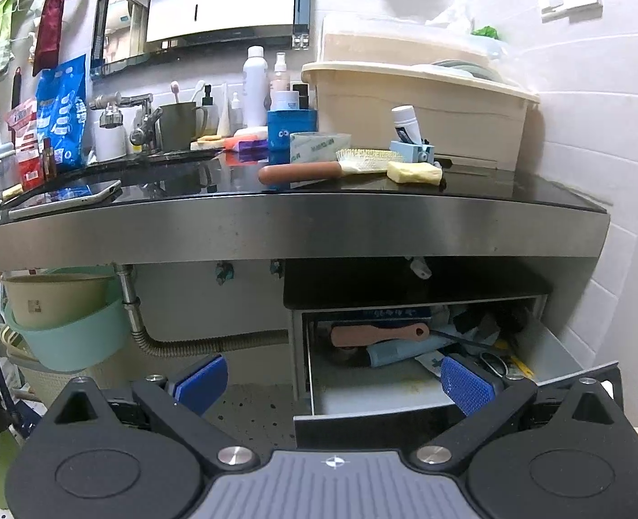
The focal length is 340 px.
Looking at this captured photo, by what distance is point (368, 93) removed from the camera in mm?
516

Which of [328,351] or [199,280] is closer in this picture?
[328,351]

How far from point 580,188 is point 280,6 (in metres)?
0.821

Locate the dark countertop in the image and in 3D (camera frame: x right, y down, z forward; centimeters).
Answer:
[291, 189], at (-2.9, -7.3, 34.9)

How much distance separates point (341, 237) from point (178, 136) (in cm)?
64.4

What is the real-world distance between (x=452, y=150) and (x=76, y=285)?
0.824m

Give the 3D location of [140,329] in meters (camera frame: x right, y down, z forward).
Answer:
(-0.434, 0.164, 0.729)

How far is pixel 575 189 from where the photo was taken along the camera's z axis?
1.425 ft

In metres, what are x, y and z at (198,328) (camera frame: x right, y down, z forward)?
(-0.361, 0.203, 0.959)

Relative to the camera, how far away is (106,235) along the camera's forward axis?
336 millimetres

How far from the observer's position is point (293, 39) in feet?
2.489

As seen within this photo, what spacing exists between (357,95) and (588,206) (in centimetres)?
40.4

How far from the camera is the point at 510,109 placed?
0.506 m

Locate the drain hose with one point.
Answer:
[209, 340]

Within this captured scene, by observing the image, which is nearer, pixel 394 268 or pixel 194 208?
pixel 194 208

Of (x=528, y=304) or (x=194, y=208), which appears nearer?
(x=194, y=208)

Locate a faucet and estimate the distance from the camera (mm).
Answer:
(147, 122), 730 mm

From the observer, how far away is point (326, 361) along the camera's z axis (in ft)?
1.849

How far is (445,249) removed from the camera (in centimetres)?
35.9

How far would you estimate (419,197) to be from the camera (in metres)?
0.337
